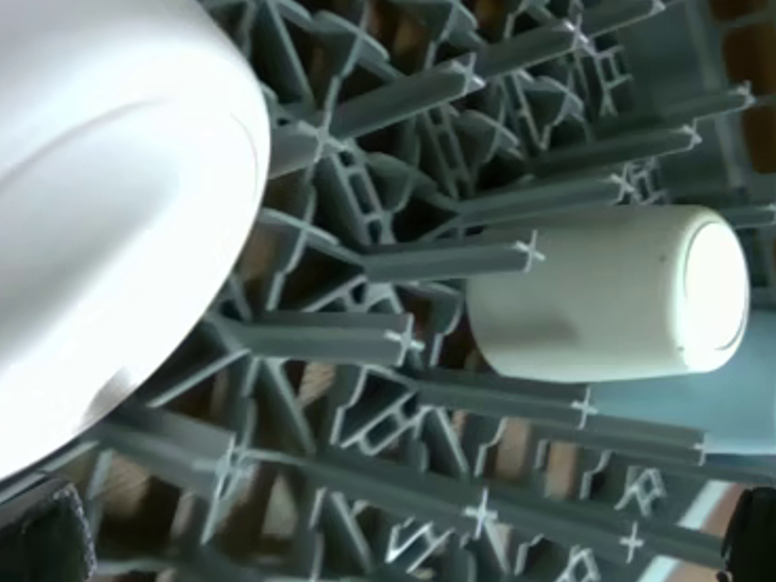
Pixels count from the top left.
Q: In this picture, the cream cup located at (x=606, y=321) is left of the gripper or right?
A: right
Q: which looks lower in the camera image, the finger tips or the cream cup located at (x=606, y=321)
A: The finger tips
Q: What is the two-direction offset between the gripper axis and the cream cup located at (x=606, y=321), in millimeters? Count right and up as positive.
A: (67, -43)
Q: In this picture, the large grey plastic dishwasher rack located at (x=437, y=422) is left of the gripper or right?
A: right
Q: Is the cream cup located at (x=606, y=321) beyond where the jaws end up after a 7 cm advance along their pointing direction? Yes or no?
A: Yes
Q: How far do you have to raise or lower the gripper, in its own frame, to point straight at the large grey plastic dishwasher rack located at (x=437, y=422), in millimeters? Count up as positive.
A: -98
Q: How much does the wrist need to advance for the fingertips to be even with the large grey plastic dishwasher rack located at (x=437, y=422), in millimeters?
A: 153
